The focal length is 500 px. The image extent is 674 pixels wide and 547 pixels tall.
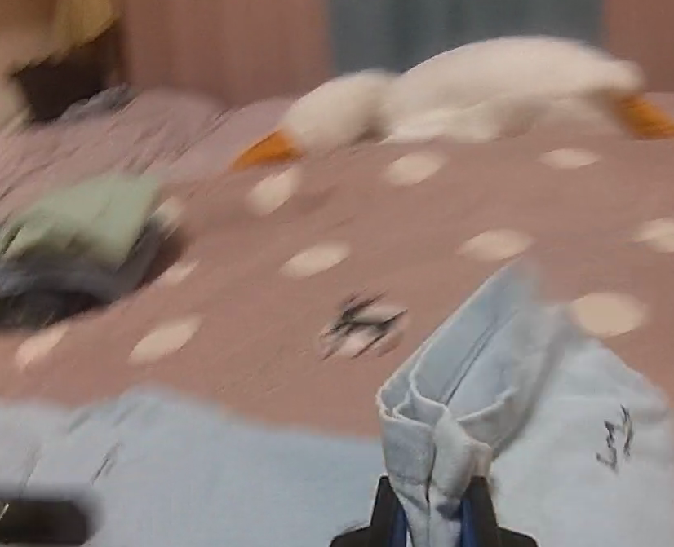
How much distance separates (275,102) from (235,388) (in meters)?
1.112

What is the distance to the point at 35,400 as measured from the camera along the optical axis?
0.409 m

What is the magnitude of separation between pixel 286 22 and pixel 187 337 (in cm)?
125.5

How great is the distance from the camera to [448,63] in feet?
2.664

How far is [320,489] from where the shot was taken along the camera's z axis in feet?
0.802

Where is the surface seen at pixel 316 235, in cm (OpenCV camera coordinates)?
(-2.6, -4.7, 61.6)

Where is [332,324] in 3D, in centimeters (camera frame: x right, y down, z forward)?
(-0.4, 4.3, 42.3)

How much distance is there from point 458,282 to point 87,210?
43.5 centimetres

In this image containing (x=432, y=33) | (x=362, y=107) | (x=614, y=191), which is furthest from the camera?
(x=432, y=33)

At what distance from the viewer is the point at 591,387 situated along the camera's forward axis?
147 millimetres

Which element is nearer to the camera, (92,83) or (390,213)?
(390,213)

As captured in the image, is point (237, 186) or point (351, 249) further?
point (237, 186)

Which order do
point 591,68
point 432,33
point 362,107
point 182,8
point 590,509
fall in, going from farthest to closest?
point 182,8, point 432,33, point 362,107, point 591,68, point 590,509

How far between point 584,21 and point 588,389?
1321 mm

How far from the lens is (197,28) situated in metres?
1.492

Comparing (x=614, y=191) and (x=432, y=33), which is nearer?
(x=614, y=191)

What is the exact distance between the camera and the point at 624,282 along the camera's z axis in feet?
1.286

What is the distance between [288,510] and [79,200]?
0.501 metres

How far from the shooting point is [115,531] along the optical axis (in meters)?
0.240

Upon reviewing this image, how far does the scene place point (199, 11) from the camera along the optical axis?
4.800ft

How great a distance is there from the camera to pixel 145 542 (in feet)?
0.755

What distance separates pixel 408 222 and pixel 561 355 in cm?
43.3

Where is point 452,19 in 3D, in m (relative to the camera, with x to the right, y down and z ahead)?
(0.276, -0.714, 1.229)
